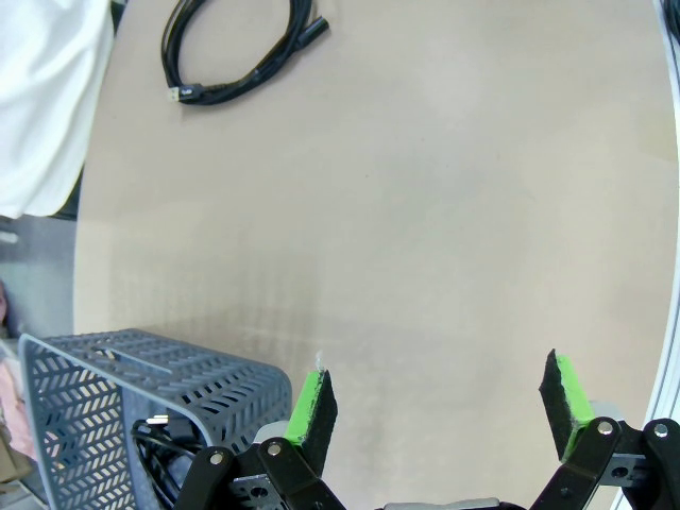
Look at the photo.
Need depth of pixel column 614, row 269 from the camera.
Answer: 23.5 centimeters.
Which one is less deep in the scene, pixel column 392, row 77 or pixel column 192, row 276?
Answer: Pixel column 392, row 77.
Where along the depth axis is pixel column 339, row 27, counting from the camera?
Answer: 28.9 centimeters.
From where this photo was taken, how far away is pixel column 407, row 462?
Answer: 28.0 centimeters.
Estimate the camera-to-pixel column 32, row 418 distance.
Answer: 24.7 centimeters.
